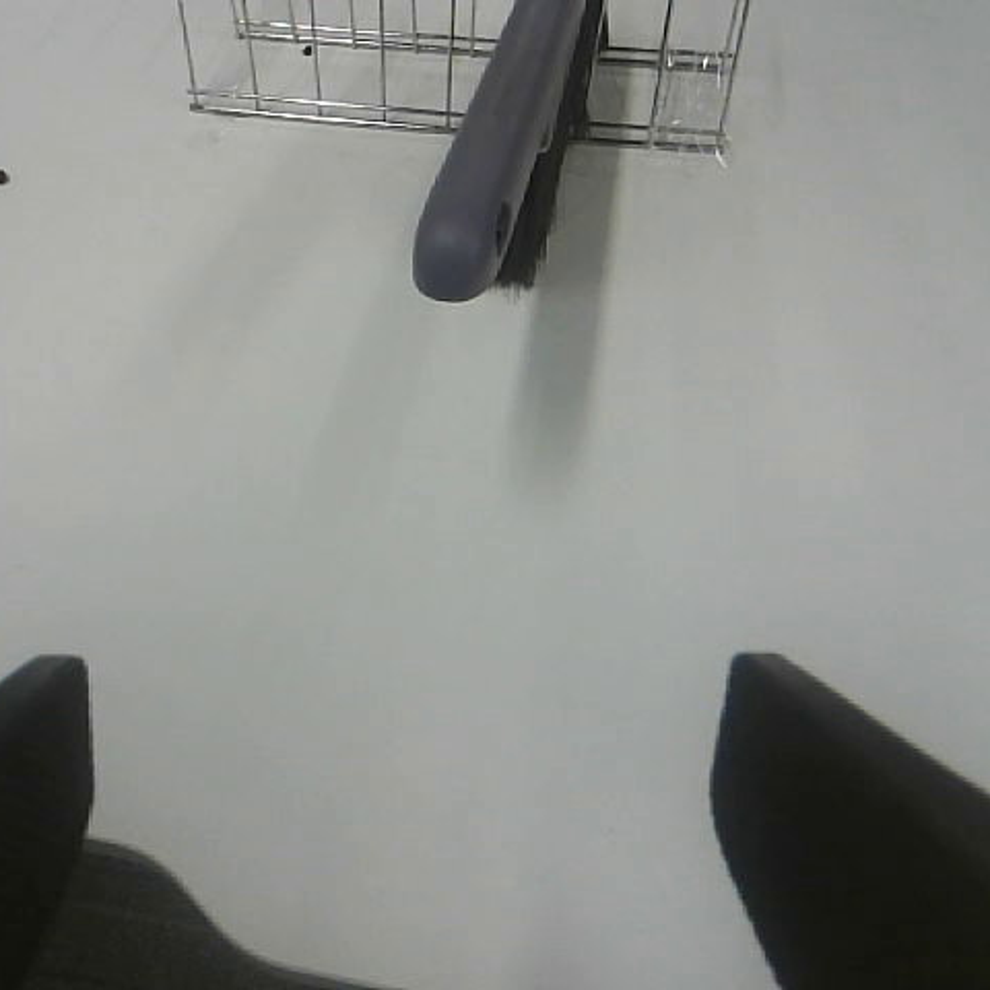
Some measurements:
Query: Where does the brush sit laterally compared with the fingertips? Reply in plain English.
Result: Approximately 41 millimetres right.
Query: Along the direction of approach, how far does the brush lie ahead of the tips? Reply in plain English.
Result: Roughly 264 millimetres.
